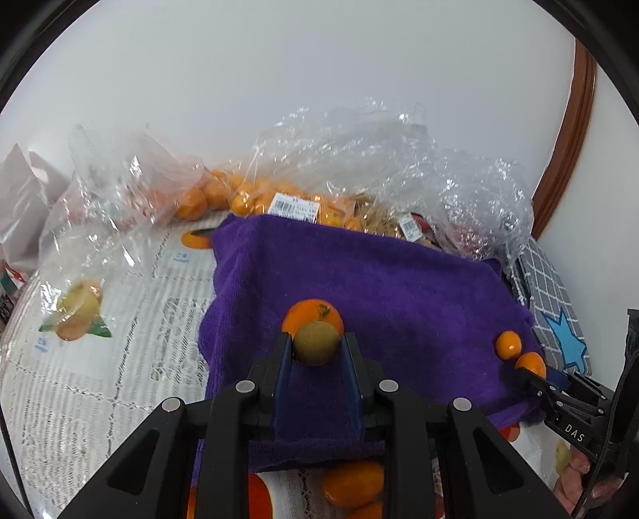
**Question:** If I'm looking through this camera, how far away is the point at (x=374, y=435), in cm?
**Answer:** Estimated at 6.5 centimetres.

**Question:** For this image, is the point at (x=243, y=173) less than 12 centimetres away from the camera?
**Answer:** No

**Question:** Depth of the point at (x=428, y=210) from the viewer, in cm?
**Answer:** About 31.4 centimetres.

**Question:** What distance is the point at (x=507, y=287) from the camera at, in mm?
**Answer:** Roughly 323 millimetres.

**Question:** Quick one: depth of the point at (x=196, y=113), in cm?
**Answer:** Somewhere near 26.7 centimetres.

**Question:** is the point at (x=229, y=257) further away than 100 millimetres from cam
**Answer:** Yes

